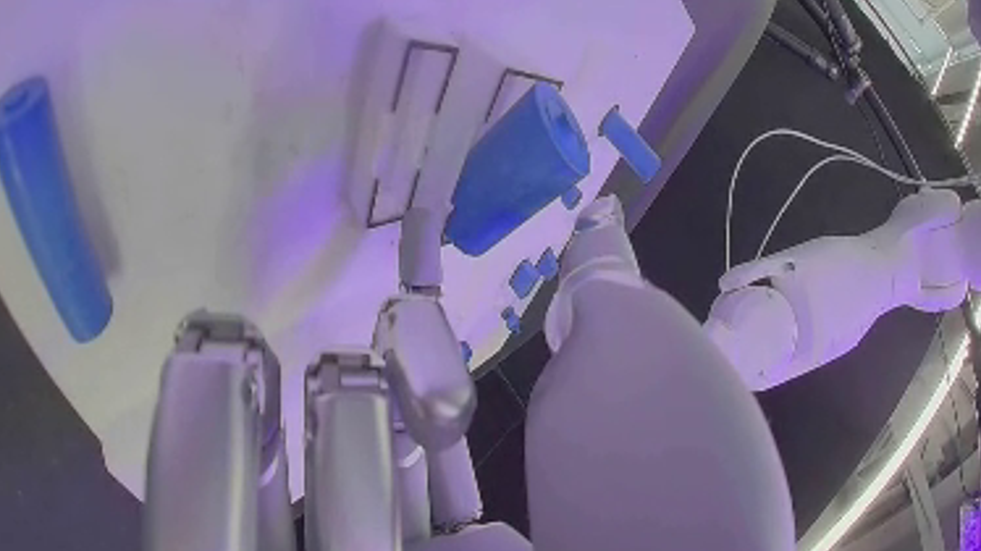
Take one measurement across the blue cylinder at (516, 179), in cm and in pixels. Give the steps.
Real size ≈ 3.0 cm
Opposite edges: (479, 142), (544, 207)
Size in pixels = √((544 − 479)² + (207 − 142)²) = 92 px
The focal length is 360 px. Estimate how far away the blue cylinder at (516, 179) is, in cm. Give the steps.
Distance from the camera = focal length × real size / size in pixels = 360 × 3.0 / 92 = 11.7 cm
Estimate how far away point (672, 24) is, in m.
0.198
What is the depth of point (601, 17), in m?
0.144
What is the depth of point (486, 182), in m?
0.123
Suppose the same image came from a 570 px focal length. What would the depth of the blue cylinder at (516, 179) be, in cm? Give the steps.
Distance from the camera = focal length × real size / size in pixels = 570 × 3.0 / 92 = 18.6 cm
